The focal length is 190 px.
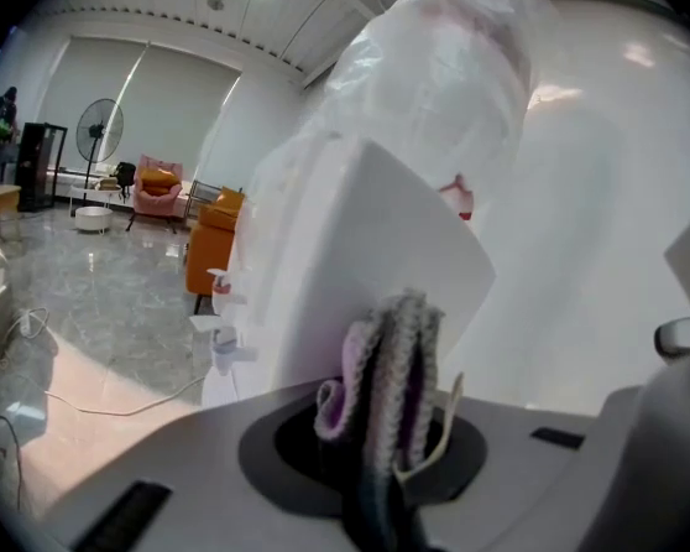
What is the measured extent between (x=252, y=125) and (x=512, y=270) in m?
3.48

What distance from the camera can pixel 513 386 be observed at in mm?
322

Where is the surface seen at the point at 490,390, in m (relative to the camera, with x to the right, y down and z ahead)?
(0.389, 0.309, 0.366)

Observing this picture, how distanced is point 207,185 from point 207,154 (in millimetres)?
462

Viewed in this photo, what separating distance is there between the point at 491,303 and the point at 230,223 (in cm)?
127.1

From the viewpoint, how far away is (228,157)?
2.32 meters

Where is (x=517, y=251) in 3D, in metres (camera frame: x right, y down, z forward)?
(0.451, -0.070, 0.376)

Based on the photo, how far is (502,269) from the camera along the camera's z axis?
1.323ft

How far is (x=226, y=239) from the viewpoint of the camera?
101.3 centimetres

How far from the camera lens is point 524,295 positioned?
35.0 centimetres

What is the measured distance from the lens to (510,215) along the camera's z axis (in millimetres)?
397

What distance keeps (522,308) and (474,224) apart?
0.28 m

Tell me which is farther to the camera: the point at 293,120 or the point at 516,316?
the point at 293,120

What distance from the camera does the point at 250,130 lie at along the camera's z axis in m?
2.30

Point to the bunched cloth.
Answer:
(385,366)

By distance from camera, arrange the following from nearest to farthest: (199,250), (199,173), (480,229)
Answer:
(480,229) < (199,250) < (199,173)

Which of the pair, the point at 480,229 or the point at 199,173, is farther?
the point at 199,173

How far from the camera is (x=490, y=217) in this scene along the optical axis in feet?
1.45
